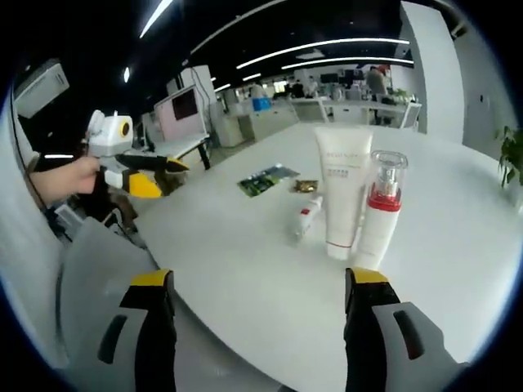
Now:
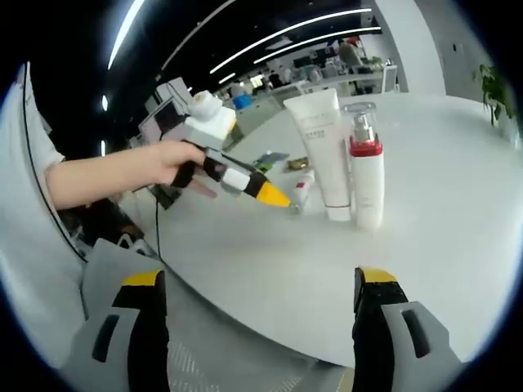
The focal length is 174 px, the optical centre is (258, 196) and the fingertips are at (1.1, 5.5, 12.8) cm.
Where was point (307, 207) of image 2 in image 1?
[307, 236]
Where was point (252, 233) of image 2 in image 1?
[246, 248]
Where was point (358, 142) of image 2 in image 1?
[378, 193]
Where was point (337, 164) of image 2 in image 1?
[350, 207]
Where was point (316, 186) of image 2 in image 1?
[323, 219]
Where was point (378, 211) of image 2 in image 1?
[377, 261]
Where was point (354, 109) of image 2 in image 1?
[385, 160]
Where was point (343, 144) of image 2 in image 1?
[363, 190]
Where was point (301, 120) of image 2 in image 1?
[327, 153]
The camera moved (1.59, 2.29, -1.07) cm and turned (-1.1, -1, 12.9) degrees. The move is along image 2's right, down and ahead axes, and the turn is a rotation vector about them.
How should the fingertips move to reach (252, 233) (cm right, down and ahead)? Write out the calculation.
In image 1: (246, 248)
Lens distortion: too large to triangulate
Depth ≈ 31.3 cm
Right of the camera ≈ -1.1 cm
Down from the camera ≈ 6.9 cm
Offset = (right, down, depth) - fingertips = (-1.1, 6.9, 31.3) - (1.1, 5.5, 12.8) = (-2.2, 1.4, 18.5) cm
If I closed now, would that point be between the fingertips? no
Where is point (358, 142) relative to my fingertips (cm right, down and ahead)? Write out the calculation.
In image 1: (378, 193)
Lens distortion: too large to triangulate
Depth ≈ 14.9 cm
Right of the camera ≈ 10.1 cm
Down from the camera ≈ -5.5 cm
Offset = (right, down, depth) - fingertips = (10.1, -5.5, 14.9) - (1.1, 5.5, 12.8) = (9.0, -11.0, 2.1) cm
If I closed now, would that point be between the fingertips? no
